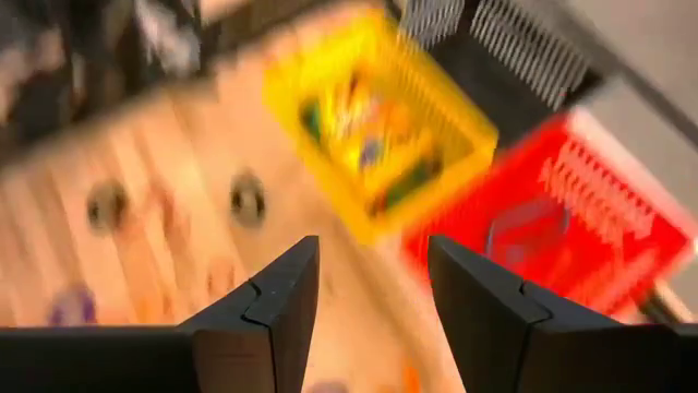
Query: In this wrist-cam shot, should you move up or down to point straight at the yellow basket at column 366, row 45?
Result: up
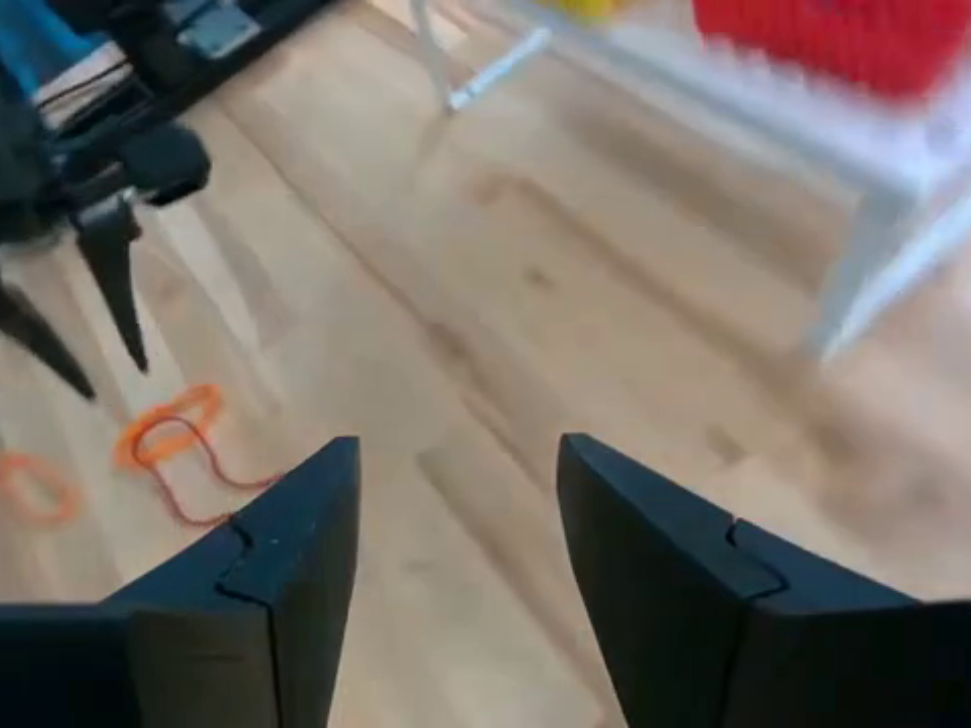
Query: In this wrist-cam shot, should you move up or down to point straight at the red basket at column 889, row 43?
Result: up
